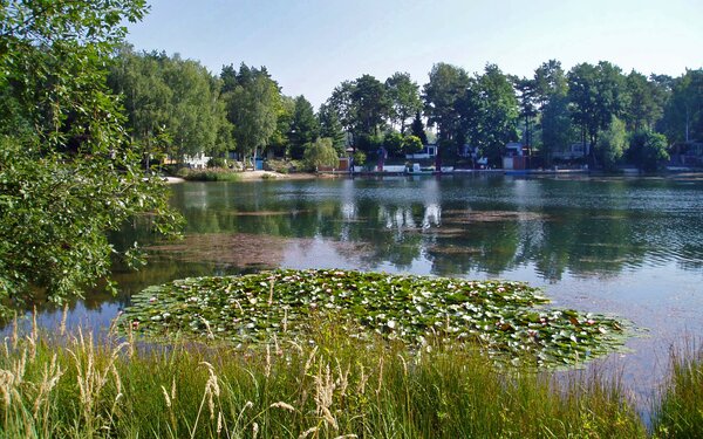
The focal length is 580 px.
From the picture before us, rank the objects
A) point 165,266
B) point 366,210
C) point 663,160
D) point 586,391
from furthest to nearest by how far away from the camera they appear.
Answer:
point 663,160 > point 366,210 > point 165,266 > point 586,391

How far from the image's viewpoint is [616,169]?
74625mm

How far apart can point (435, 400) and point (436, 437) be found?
1.05ft

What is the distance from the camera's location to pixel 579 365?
290 inches

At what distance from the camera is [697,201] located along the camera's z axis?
33.4 m

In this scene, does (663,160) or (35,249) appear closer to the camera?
(35,249)

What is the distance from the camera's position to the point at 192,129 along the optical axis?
188ft

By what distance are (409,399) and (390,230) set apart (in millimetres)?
19431

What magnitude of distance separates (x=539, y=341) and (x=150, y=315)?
6230 mm

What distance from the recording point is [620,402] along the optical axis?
452cm

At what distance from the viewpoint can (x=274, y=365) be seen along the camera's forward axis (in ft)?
14.5

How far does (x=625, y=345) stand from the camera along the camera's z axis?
8484mm

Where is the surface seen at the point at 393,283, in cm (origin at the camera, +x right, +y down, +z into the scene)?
(83, 128, 1159)

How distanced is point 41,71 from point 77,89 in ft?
1.84

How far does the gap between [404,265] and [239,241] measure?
700cm

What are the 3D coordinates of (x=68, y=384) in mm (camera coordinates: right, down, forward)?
(-2072, 1210, 4270)

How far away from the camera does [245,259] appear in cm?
1661

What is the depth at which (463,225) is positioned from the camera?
80.0ft

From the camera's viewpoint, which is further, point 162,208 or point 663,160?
point 663,160

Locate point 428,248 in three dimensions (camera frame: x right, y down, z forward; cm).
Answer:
(241, 92, 1834)

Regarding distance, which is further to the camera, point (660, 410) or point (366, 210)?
point (366, 210)

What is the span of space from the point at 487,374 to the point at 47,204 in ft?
15.7

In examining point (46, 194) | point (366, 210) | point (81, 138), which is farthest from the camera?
point (366, 210)
